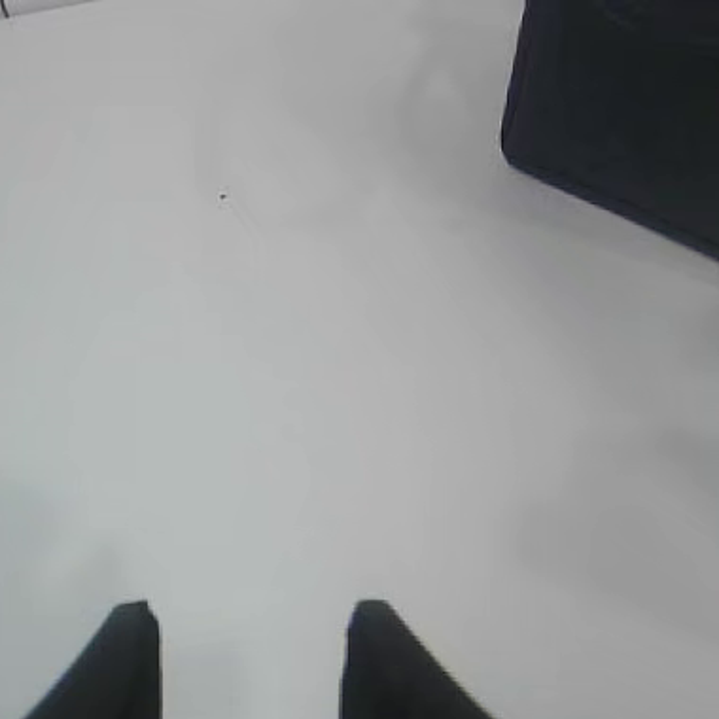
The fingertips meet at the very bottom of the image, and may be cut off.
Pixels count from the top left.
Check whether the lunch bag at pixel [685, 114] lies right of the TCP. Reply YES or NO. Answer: YES
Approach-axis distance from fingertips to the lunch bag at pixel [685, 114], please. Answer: around 0.301 m
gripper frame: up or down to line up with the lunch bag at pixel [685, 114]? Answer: up
